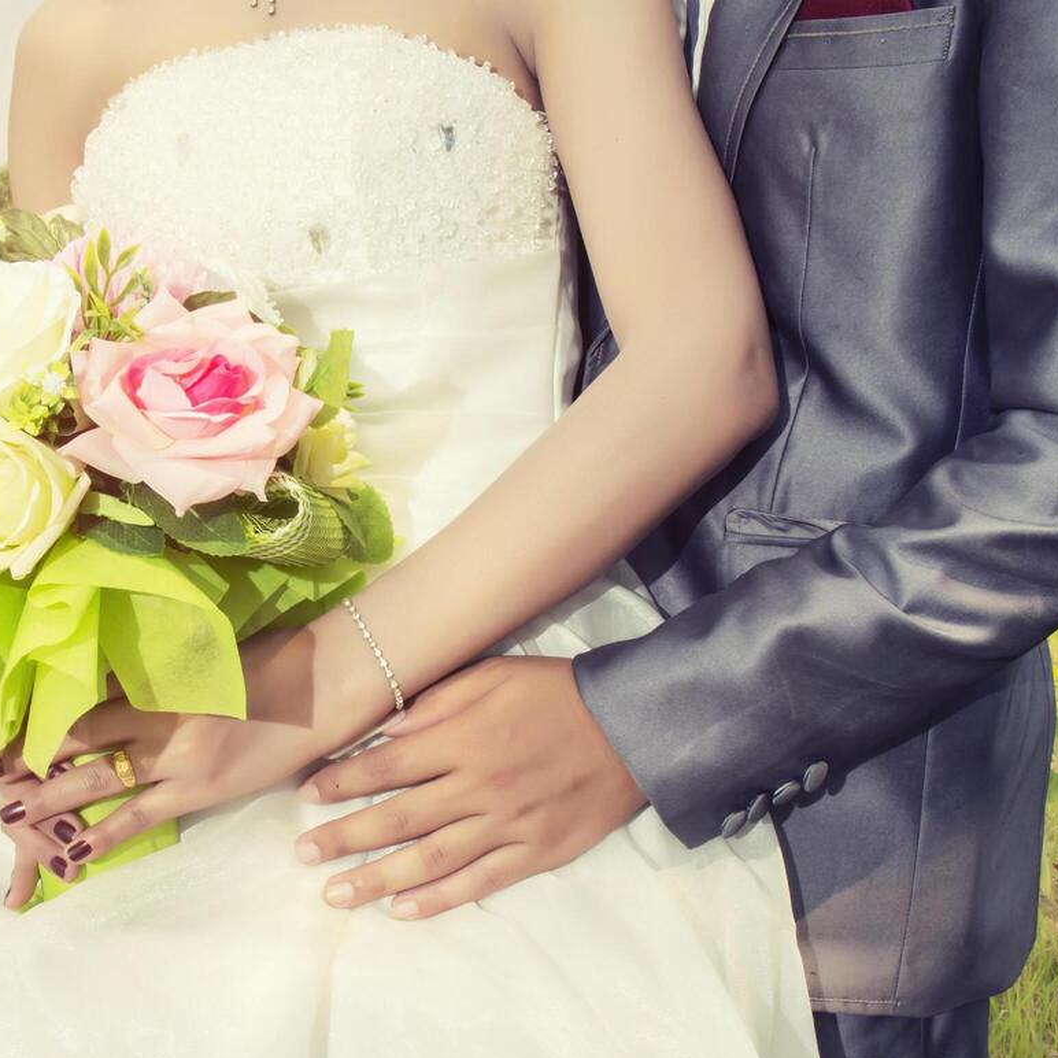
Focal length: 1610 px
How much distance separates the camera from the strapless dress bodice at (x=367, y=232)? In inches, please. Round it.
Its depth is about 35 inches.

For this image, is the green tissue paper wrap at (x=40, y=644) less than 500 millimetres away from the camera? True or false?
False

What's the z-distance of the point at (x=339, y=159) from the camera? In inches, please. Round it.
That's 35 inches.

